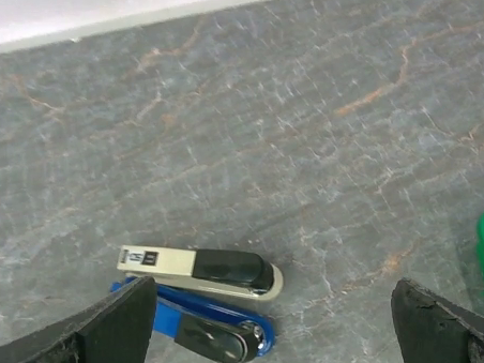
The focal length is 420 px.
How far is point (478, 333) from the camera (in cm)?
9.3
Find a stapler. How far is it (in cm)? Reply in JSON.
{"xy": [213, 271], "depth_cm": 34.7}
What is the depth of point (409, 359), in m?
0.132
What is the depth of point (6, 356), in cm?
8.3
